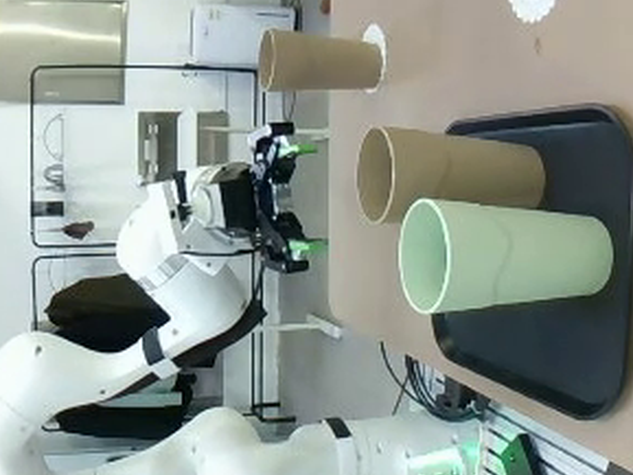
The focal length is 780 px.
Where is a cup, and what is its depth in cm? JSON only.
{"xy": [469, 255], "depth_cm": 55.0}
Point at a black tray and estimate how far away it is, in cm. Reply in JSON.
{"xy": [561, 351], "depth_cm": 67.8}
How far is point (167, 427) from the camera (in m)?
4.18
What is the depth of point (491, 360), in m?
0.80
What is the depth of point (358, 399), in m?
3.44
